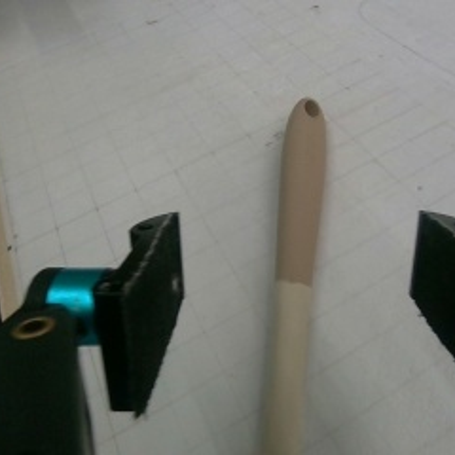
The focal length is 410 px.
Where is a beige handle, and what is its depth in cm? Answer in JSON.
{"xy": [304, 139], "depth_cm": 21.3}
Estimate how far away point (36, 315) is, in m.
0.07
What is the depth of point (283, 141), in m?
0.22
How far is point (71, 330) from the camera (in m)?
0.06
